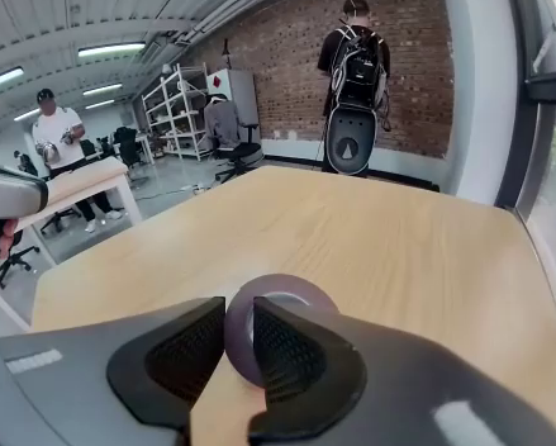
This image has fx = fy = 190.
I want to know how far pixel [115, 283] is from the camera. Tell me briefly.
Depth: 0.19 m.
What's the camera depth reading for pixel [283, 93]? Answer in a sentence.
It's roughly 2.45 m from the lens.
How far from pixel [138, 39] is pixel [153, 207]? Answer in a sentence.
I'd say 3.73 m.
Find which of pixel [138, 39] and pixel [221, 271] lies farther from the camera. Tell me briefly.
Probably pixel [138, 39].
